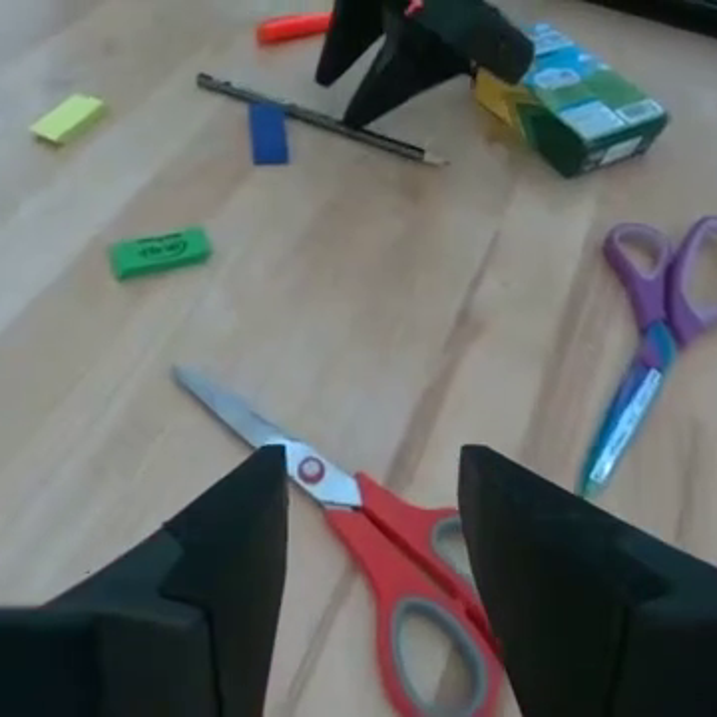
the yellow eraser at (80, 110) offset from fingertips (meters; count right and down and forward as positive) = [-0.154, -0.067, 0.317]
the blue eraser at (269, 152) lateral side vs the fingertips = left
fingertip distance (the red-handled scissors at (389, 530)) (meters) = 0.146
the blue eraser at (269, 152) above/below tool axis (wrist cam) (meters; positive means down) = -0.043
Euclidean distance to the green eraser at (160, 251) from fingertips (meters) = 0.245
forward TCP travel left to the blue eraser at (269, 152) (meters) = 0.302
